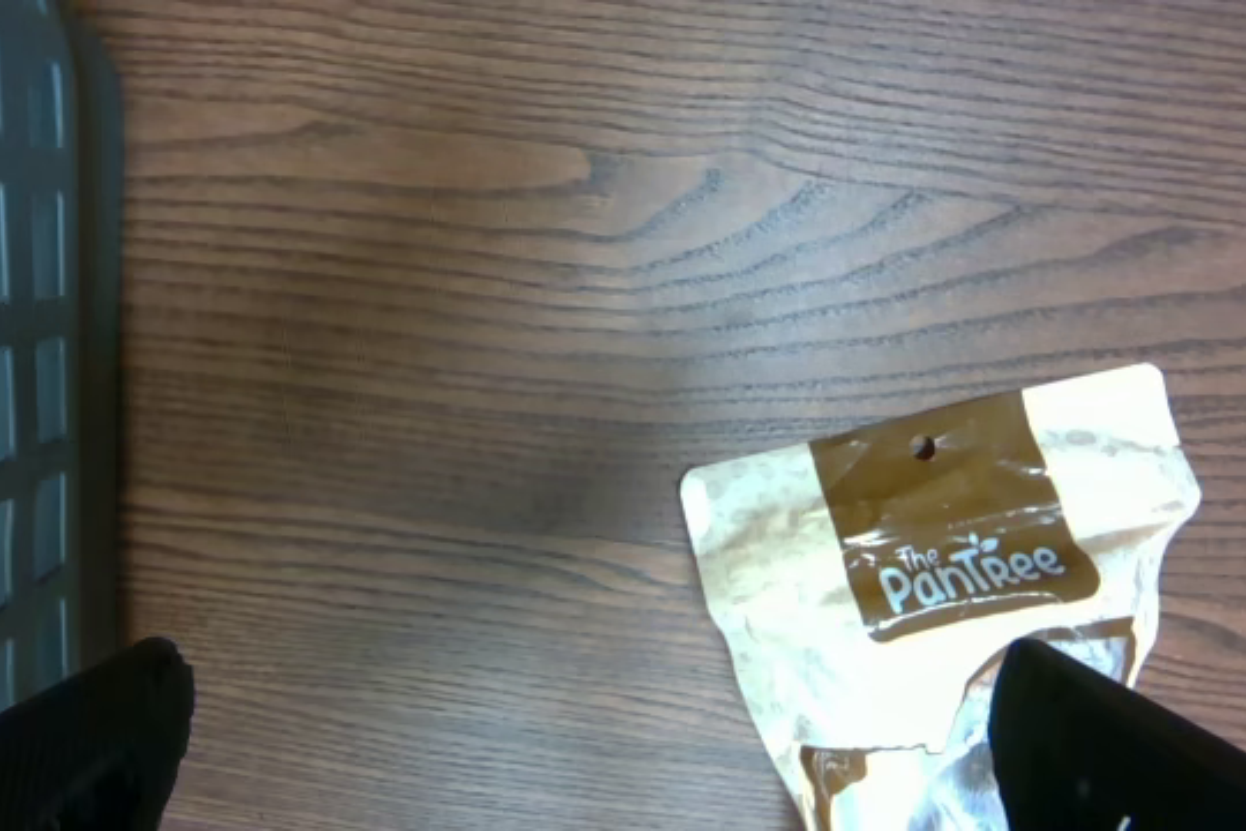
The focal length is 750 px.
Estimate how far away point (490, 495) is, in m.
0.25
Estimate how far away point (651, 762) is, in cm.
26.5
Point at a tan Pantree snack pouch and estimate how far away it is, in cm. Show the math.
Pixel: (924, 538)
Edges: (737, 676), (1156, 572)
Size in the image = √((1156 − 737)² + (676 − 572)²) = 432 px
True size ≈ 14.6 cm
Depth = focal length × true size ÷ size in the image = 750 × 14.6 ÷ 432 = 25.3 cm
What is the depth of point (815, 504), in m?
0.25
